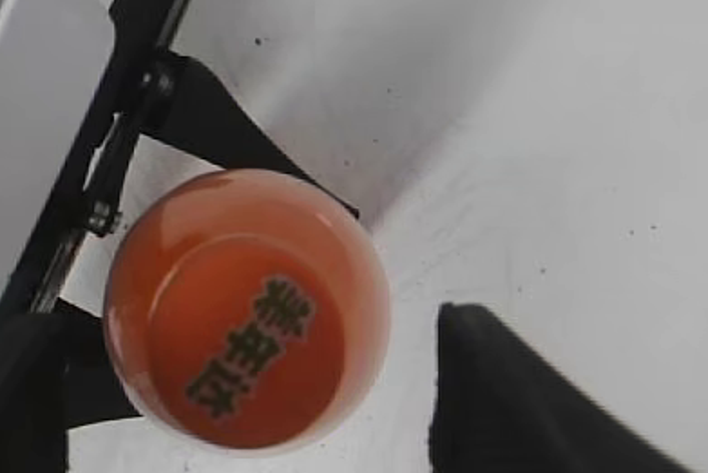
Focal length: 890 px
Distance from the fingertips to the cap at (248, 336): 2.1 cm.
